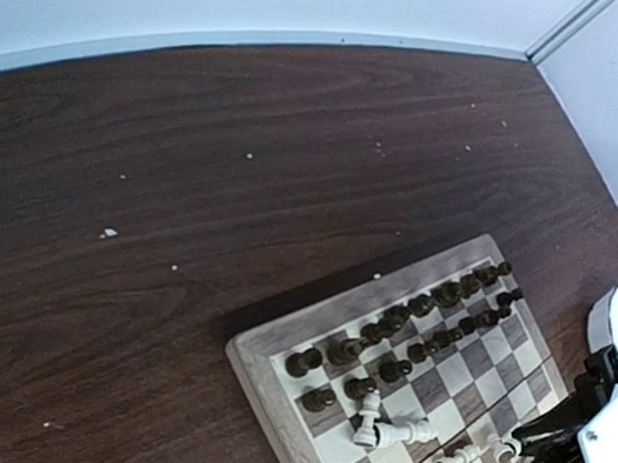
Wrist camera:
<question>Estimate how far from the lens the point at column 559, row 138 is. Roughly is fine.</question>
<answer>66 cm</answer>
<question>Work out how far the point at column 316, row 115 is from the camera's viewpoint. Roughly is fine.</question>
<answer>45 cm</answer>
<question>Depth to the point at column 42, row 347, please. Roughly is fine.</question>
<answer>27 cm</answer>
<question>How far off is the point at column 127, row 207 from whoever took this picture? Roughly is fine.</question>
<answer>34 cm</answer>
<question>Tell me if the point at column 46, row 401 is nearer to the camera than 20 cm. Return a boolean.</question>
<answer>false</answer>
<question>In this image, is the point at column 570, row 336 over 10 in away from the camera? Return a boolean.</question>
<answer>true</answer>
